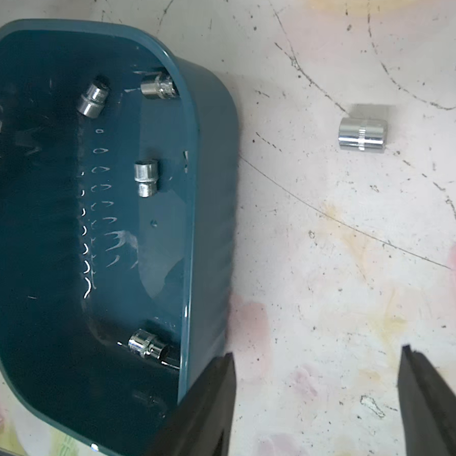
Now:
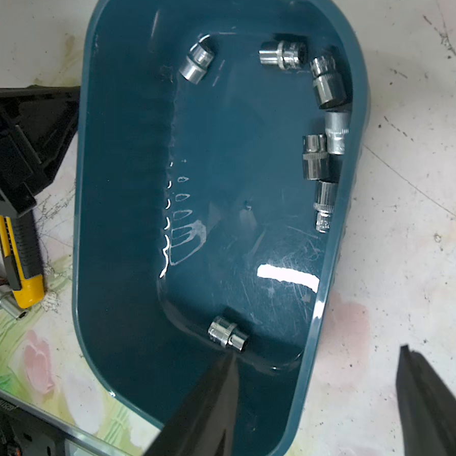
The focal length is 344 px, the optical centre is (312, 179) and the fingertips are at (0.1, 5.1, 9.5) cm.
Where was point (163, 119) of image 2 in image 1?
[68, 153]
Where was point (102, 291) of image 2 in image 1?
[21, 321]
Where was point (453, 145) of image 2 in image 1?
[312, 152]
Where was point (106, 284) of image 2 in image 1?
[25, 314]
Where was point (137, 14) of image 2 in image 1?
[21, 64]
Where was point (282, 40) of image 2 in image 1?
[159, 73]
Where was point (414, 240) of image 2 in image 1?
[294, 239]
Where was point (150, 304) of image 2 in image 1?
[75, 327]
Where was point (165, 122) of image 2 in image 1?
[71, 155]
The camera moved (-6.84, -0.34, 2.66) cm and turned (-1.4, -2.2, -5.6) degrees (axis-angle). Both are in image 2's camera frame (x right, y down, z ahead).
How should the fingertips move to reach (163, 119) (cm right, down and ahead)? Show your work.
In image 1: (68, 153)
Lens distortion: small
With the camera's turn undone = (68, 153) rotated by (1.4, 2.2, 5.6) degrees = (91, 123)
Parallax in x = 91 - 163 = -72 px
Pixels from centre = 91 - 312 = -221 px
Depth = (focal length * move right - pixels from centre * move ahead) / parallax = (344 * (-6.84) - (-221) * 2.66) / (-72) = (-2352.96 - (-587.86)) / (-72) = -1765.1 / (-72) = 24.5 cm
Right of the camera ~ -10.6 cm
Down from the camera ~ -3.9 cm
From the fingertips = (right, down, depth) - fingertips = (-10.6, -3.9, 24.5) - (0.1, 5.1, 9.5) = (-10.7, -9.0, 15.0) cm
Between the fingers? no
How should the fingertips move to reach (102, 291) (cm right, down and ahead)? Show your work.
In image 1: (21, 321)
Lens distortion: small
With the camera's turn undone = (21, 321) rotated by (1.4, 2.2, 5.6) degrees = (34, 280)
Parallax in x = 34 - 102 = -68 px
Pixels from centre = 34 - 312 = -278 px
Depth = (focal length * move right - pixels from centre * move ahead) / parallax = (344 * (-6.84) - (-278) * 2.66) / (-68) = (-2352.96 - (-739.48)) / (-68) = -1613.48 / (-68) = 23.7 cm
Right of the camera ~ -14.5 cm
Down from the camera ~ 7.2 cm
From the fingertips = (right, down, depth) - fingertips = (-14.5, 7.2, 23.7) - (0.1, 5.1, 9.5) = (-14.6, 2.1, 14.2) cm
Between the fingers? no
